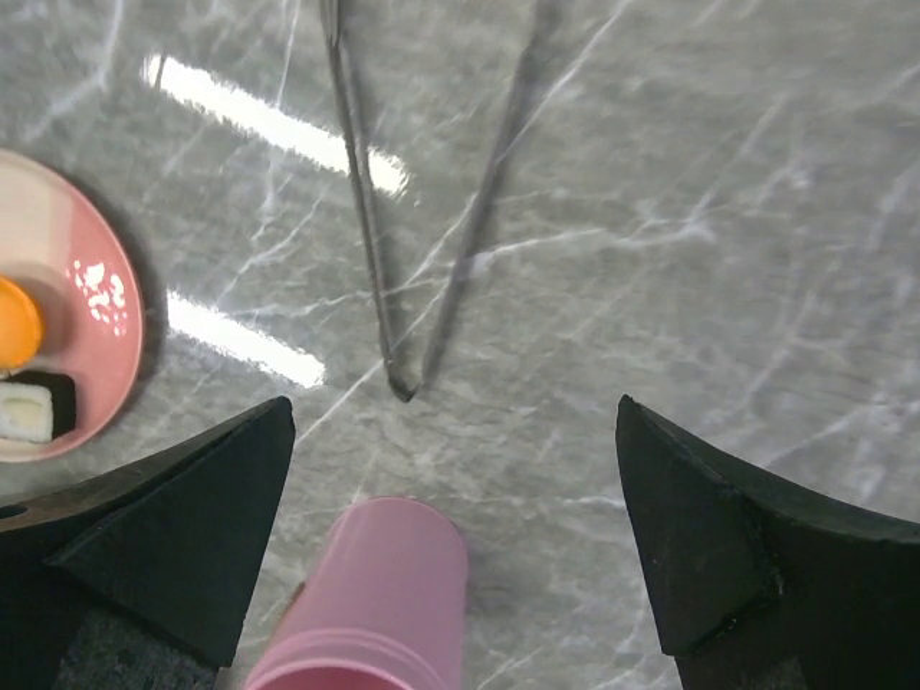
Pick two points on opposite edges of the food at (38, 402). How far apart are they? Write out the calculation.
Physical size ~ 4.7 cm
Opposite edges: (38, 371), (38, 443)
Apparent size = 443 - 371 = 72 px
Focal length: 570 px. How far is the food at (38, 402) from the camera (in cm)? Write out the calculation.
Depth = focal length * physical size / apparent size = 570 * 4.7 / 72 = 37.2 cm
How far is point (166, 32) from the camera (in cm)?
34.6
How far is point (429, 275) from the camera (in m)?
0.368
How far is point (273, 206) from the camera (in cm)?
36.3
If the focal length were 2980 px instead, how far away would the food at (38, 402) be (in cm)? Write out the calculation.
Depth = focal length * physical size / apparent size = 2980 * 4.7 / 72 = 194.5 cm
